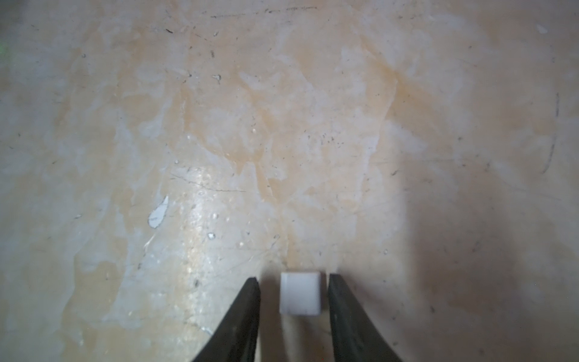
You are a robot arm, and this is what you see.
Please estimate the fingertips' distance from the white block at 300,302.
5 mm.
